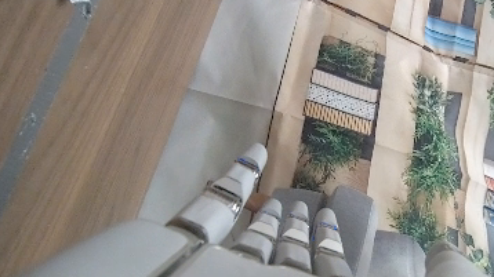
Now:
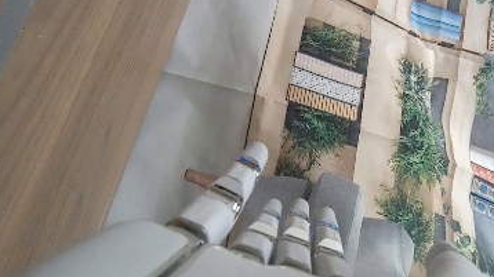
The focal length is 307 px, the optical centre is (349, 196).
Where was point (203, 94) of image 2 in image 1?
[225, 110]
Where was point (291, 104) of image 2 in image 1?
[308, 119]
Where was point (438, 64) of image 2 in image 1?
[452, 78]
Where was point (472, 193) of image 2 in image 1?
[486, 207]
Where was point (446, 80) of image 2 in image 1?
[460, 94]
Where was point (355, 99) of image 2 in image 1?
[370, 114]
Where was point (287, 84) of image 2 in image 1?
[304, 100]
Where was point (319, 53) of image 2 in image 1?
[335, 69]
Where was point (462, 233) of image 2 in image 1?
[476, 247]
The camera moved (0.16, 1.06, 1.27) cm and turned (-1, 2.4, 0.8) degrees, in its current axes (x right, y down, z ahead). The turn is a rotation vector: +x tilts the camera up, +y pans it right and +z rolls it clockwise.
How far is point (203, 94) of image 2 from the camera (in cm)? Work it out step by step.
In image 1: (225, 110)
Lens distortion: small, but non-square pixels can throw off triangulation
Depth by eye ≈ 48.1 cm
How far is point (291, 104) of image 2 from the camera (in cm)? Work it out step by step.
In image 1: (308, 119)
Lens distortion: small, but non-square pixels can throw off triangulation
Depth by eye ≈ 50.5 cm
